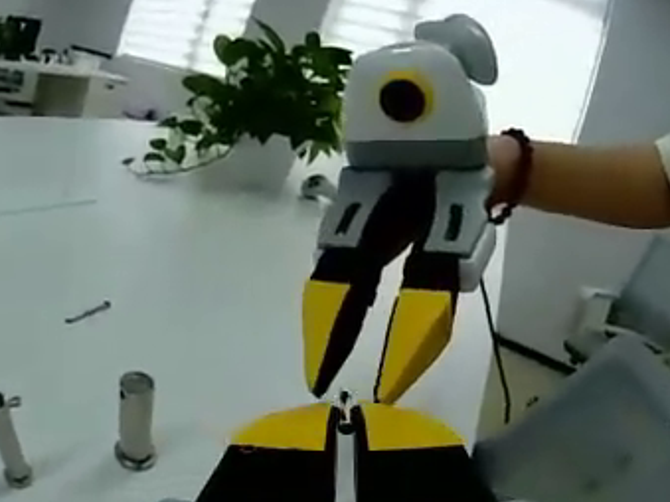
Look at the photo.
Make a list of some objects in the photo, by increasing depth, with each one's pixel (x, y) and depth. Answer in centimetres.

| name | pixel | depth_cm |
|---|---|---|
| metal cylinder | [133, 449] | 19.6 |
| green potted plant | [273, 103] | 81.7 |
| black computer monitor | [22, 34] | 252.2 |

